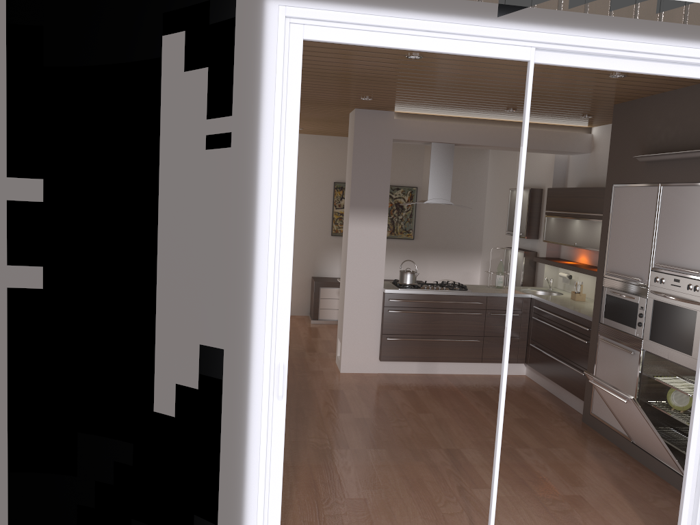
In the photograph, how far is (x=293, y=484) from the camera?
12.6 feet

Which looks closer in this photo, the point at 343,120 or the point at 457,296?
the point at 457,296

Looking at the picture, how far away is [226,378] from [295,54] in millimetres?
1436

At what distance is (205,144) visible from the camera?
8.36 feet

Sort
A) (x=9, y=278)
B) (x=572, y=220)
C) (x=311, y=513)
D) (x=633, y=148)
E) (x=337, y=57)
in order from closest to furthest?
(x=9, y=278) < (x=311, y=513) < (x=337, y=57) < (x=633, y=148) < (x=572, y=220)

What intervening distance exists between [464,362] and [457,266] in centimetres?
321

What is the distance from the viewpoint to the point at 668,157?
420 cm

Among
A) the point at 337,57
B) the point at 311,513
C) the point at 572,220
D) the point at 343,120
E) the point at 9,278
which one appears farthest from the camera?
the point at 343,120

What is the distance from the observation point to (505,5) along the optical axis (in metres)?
2.66

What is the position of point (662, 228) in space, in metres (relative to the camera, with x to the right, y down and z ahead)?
(2.24, -0.24, 4.35)

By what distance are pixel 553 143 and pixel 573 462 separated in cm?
338

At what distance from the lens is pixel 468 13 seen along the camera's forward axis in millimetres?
2642

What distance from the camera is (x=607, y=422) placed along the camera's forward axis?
16.2 feet

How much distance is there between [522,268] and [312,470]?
4174mm

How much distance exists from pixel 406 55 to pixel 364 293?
3.02 metres

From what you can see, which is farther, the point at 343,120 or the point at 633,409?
the point at 343,120

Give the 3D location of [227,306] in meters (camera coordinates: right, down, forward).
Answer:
(-0.53, 0.19, 2.64)

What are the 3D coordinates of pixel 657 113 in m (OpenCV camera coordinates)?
(2.25, -1.09, 4.43)

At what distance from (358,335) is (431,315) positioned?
0.79m

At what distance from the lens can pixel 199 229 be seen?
2.58 meters

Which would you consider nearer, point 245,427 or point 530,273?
point 245,427

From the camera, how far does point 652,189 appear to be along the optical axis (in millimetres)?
4473

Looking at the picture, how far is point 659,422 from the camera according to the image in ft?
15.1
